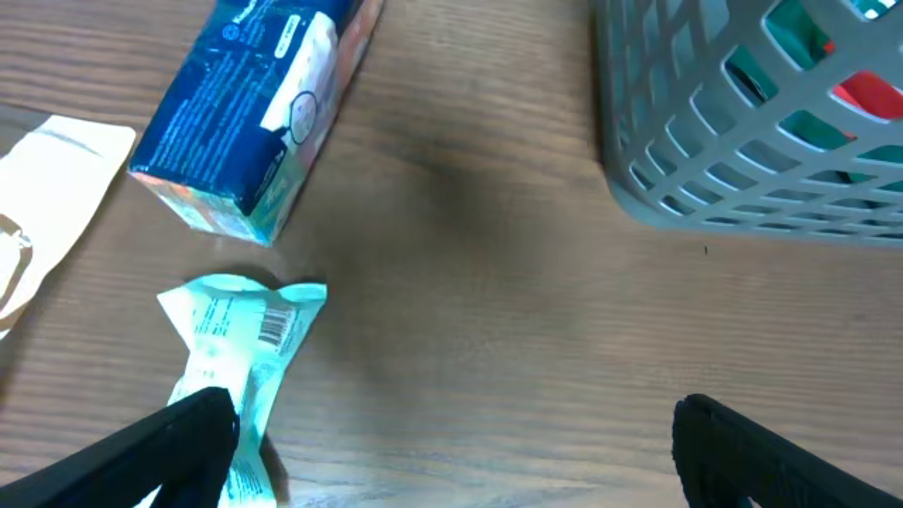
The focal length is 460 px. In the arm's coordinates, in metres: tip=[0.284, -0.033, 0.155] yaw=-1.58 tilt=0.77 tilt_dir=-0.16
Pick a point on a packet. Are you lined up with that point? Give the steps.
Packet: at (240, 322)
Going straight down, the gripper lands at: (407, 405)
Gap right in the image ≈ -0.083 m
Gap up in the image ≈ 0.037 m
Image right, in the arm's axes = (cos(yaw), sin(yaw)) = (cos(-1.58), sin(-1.58)) = (-0.009, -1.000)
Image up, in the arm's axes = (-sin(yaw), cos(yaw)) = (1.000, -0.009)
Move = gap right × image right + gap up × image up = -0.083 × (-0.009, -1.000) + 0.037 × (1.000, -0.009) = (0.038, 0.083) m
Target = tip + move = (0.284, -0.033) + (0.038, 0.083) = (0.322, 0.050) m
Length of the move = √(0.038² + 0.083²) = 0.091 m
Lined up (within 0.02 m)? 0.091 ≥ 0.02, so no
